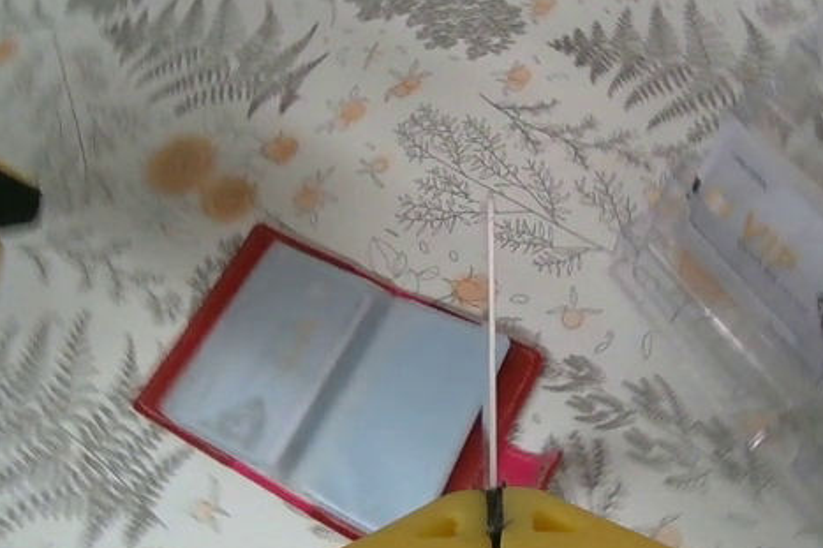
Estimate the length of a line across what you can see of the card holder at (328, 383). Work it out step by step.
Physical size ≈ 10.0 cm
Edge pixels: (276, 493), (397, 290)
Size in the image = √((397 − 276)² + (493 − 290)²) = 236 px
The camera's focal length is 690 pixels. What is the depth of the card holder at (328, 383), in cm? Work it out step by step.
Distance from the camera = focal length × physical size / size in the image = 690 × 10.0 / 236 = 29.2 cm
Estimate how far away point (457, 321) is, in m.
0.30
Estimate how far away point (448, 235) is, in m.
0.34
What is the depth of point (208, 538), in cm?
28.2
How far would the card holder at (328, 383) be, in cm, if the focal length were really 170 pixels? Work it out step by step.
Distance from the camera = focal length × physical size / size in the image = 170 × 10.0 / 236 = 7.2 cm
